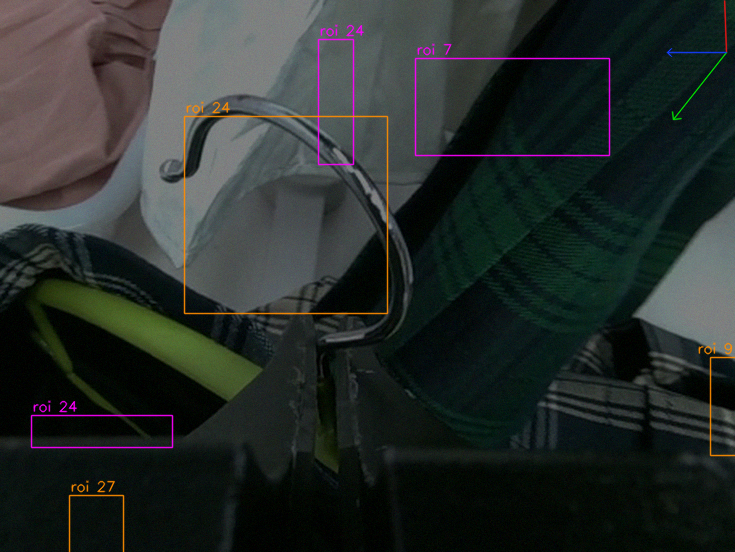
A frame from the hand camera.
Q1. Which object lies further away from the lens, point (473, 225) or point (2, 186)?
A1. point (2, 186)

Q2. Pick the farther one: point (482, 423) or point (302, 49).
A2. point (482, 423)

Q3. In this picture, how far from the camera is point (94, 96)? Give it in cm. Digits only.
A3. 36.3

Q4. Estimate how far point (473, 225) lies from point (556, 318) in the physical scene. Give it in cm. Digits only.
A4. 3.5

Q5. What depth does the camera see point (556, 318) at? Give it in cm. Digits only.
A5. 17.0

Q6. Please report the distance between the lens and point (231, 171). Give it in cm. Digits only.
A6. 17.6

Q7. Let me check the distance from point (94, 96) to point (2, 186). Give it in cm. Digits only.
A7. 7.7

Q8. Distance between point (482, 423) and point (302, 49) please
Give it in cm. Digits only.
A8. 12.3

